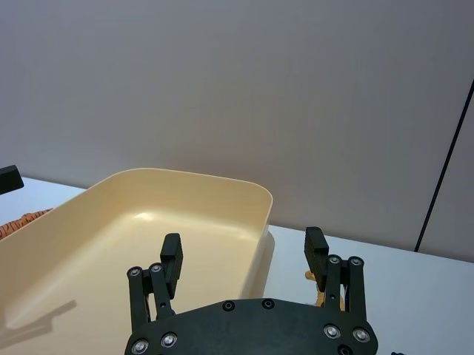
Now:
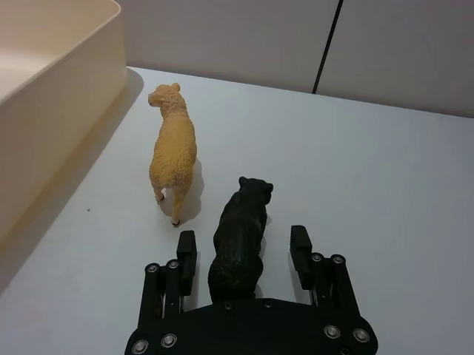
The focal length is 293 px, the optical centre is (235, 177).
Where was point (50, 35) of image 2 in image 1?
[210, 205]
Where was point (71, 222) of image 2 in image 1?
out of view
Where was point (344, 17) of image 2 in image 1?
[442, 196]
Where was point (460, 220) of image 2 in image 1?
out of view
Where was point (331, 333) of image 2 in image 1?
on the gripper
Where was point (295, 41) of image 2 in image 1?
[399, 210]
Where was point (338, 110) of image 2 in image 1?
[446, 269]
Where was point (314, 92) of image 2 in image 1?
[416, 250]
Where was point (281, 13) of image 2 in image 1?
[387, 192]
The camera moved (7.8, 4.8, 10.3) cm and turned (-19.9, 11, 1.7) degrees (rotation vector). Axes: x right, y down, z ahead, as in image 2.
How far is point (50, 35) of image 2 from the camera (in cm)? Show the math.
Same point in image 1: (210, 205)
Lens distortion: small
Without the rotation = (210, 205) rotated by (19.9, -11, -1.7) degrees = (149, 102)
Disparity in x = 149 − 50 = 99 px
Pixels from centre = 149 − 235 = -86 px
Depth = (focal length × move right − pixels from centre × move ahead) / disparity = (293 × 7.8 − (-86) × 10.3) / 99 = (2285.4 − (-885.8)) / 99 = 3171.2 / 99 = 32.0 cm
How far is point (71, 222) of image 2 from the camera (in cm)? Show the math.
Same point in image 1: out of view, so can't triangulate
Estimated depth ≈ 19.9 cm
